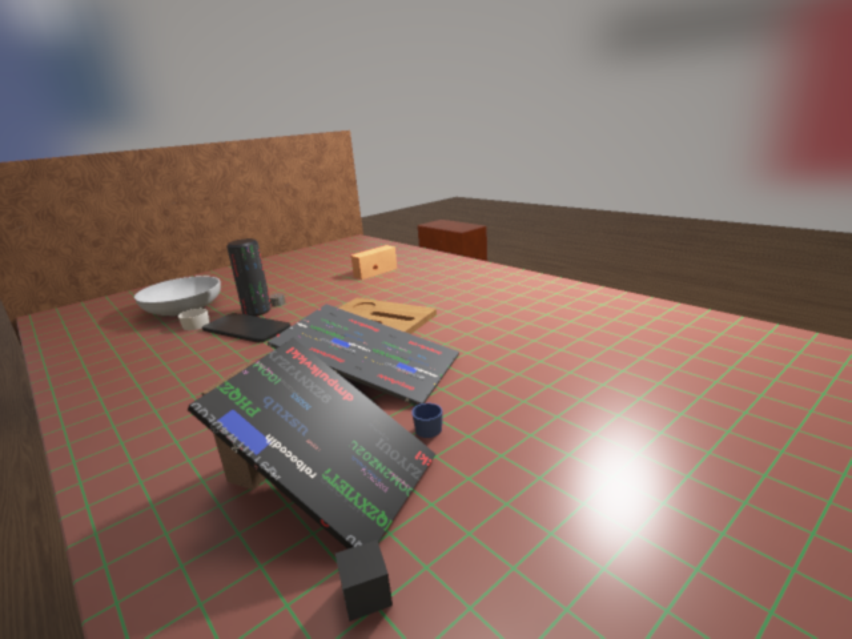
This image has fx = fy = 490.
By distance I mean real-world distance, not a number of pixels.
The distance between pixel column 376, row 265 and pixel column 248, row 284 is 29.9 centimetres.
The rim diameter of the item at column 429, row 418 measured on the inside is 3.0 centimetres.
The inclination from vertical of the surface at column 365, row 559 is 90 degrees.
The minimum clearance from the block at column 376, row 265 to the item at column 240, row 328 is 25.3 centimetres.
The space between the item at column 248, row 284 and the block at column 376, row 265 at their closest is 20.9 centimetres.
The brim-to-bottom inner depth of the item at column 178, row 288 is 4.1 centimetres.
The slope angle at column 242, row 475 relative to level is 89 degrees.
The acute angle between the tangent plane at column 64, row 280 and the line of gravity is 0 degrees.
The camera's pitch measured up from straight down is 68 degrees.
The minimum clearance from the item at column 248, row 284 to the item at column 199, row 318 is 5.7 centimetres.
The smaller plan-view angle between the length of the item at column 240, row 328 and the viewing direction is 59 degrees.
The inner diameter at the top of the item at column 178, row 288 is 14.7 centimetres.
